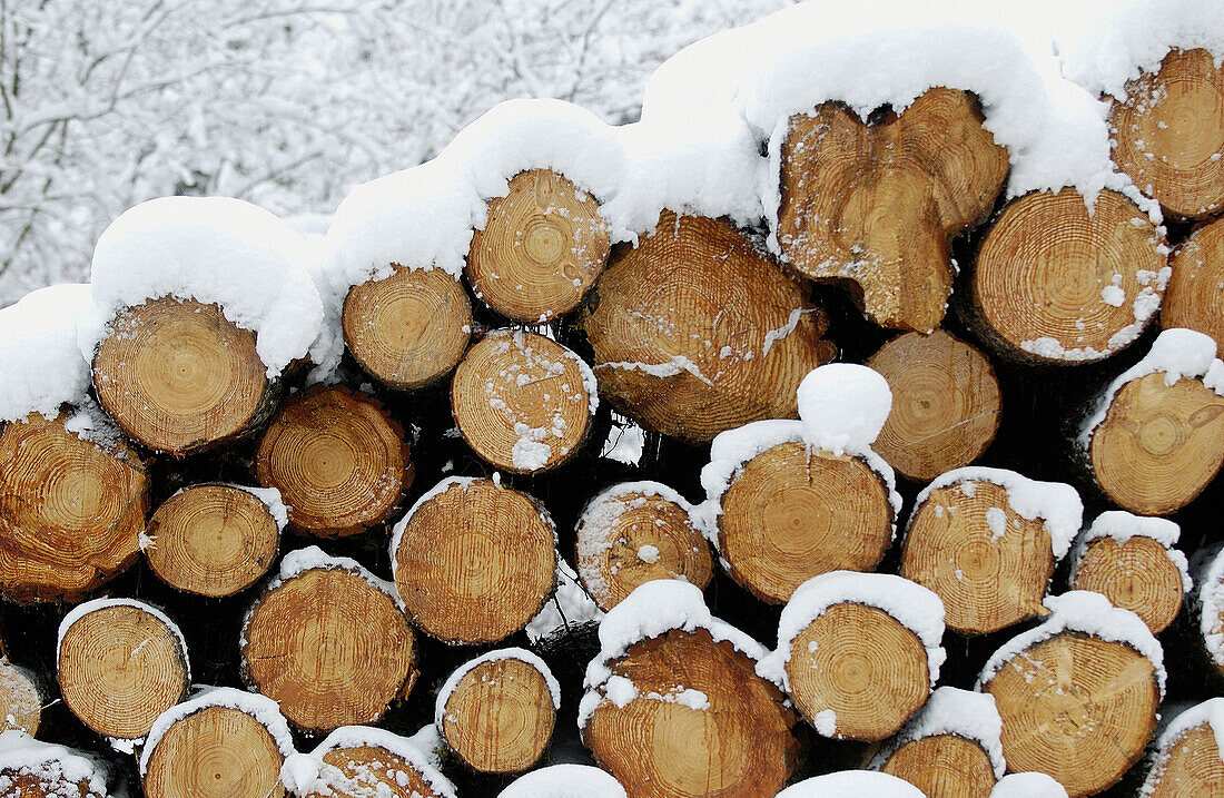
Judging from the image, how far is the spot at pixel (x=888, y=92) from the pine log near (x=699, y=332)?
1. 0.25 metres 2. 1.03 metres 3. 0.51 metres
3
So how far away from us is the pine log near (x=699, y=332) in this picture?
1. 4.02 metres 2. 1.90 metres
2
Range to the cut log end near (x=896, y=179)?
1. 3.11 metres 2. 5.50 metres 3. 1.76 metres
3
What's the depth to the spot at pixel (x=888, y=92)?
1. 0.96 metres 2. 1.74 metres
2
